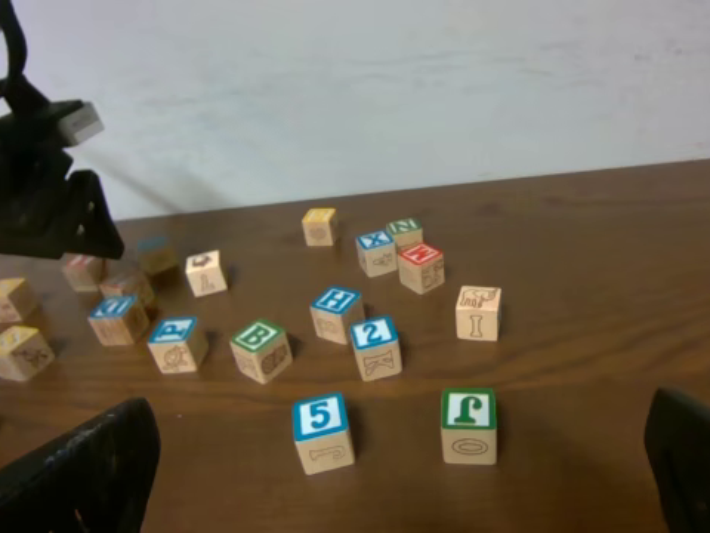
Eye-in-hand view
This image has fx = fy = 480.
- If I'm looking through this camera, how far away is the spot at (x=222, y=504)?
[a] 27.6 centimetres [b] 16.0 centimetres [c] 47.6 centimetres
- a
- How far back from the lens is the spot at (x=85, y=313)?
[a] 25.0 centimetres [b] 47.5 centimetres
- b
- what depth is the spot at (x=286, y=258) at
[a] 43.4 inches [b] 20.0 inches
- b
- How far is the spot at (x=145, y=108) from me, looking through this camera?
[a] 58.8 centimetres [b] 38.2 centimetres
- a
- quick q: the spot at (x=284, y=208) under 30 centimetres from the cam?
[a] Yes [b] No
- b
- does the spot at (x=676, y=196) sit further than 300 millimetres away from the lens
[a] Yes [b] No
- a
